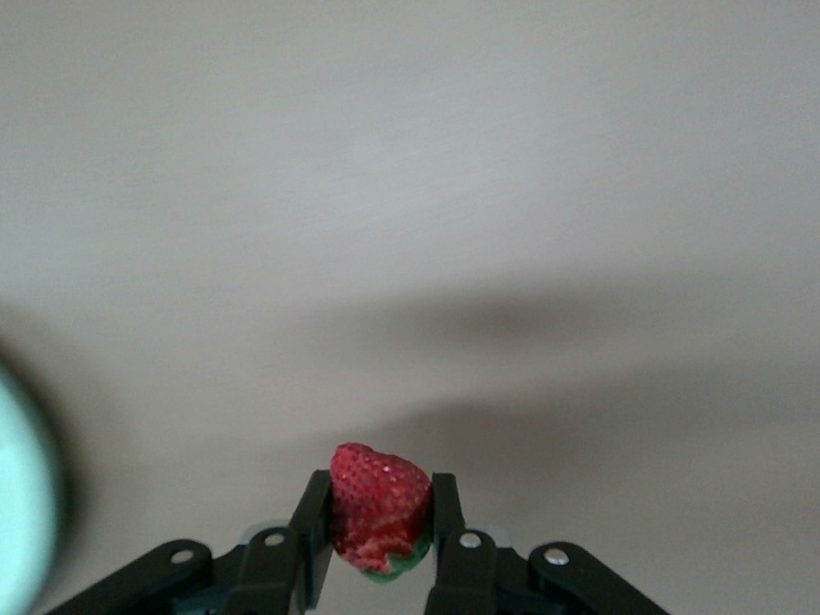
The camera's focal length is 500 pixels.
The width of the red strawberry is one inch.
